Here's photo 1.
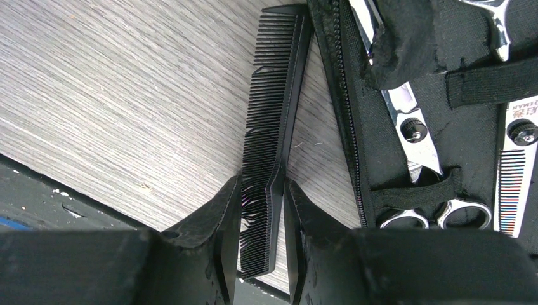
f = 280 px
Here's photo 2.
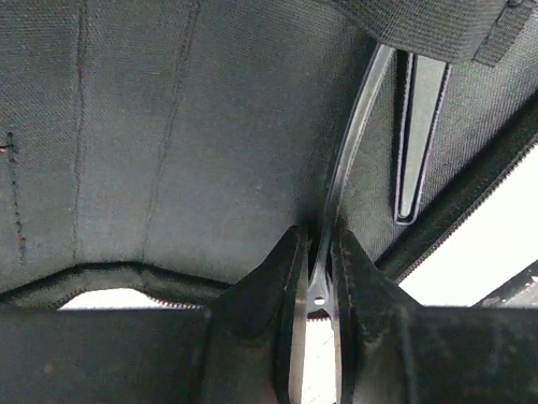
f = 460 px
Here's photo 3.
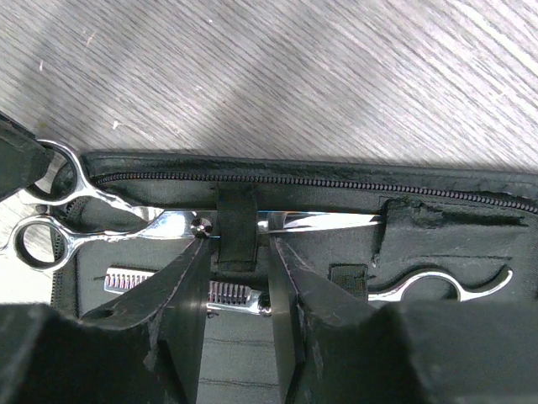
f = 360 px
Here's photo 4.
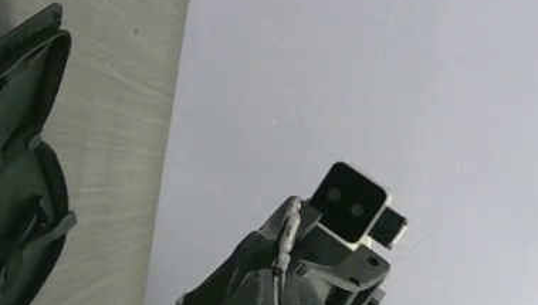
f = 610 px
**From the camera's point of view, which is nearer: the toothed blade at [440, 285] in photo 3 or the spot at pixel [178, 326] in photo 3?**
The spot at pixel [178, 326] in photo 3.

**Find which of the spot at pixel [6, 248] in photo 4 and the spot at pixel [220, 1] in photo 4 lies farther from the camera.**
The spot at pixel [220, 1] in photo 4.

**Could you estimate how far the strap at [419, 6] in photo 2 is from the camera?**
Around 9.2 cm.

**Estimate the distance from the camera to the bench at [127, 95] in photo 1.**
Around 12.7 cm.

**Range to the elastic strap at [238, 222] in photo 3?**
Around 14.2 cm.

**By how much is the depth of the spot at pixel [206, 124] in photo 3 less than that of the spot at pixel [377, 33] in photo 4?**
66.2 cm.

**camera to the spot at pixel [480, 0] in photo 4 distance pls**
Around 79.2 cm.

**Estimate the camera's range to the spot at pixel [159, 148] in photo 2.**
Around 13.7 cm.

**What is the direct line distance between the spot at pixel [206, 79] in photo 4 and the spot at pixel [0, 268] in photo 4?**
Around 49.2 cm.

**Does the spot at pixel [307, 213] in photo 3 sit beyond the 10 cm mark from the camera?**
Yes.

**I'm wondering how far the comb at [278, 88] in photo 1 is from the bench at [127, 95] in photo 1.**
Around 7.1 cm.

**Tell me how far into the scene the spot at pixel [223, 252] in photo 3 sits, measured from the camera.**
Around 14.5 cm.

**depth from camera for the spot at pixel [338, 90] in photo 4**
Around 80.2 cm.

